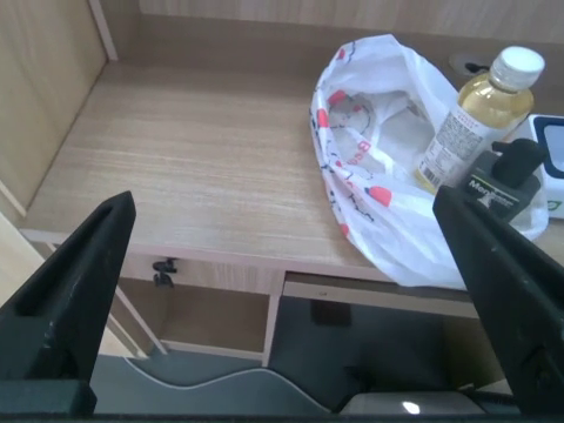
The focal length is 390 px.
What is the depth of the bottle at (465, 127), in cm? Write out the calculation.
Actual size: about 17.6 cm
Edge pixels: (415, 176), (541, 57)
Apparent size = sqrt((541 - 415)^2 + (176 - 57)^2) = 173 px
Distance = focal length * actual size / apparent size = 390 * 17.6 / 173 = 39.7 cm
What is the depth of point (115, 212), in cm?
11.6
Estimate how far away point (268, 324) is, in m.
0.724
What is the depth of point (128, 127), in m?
0.530
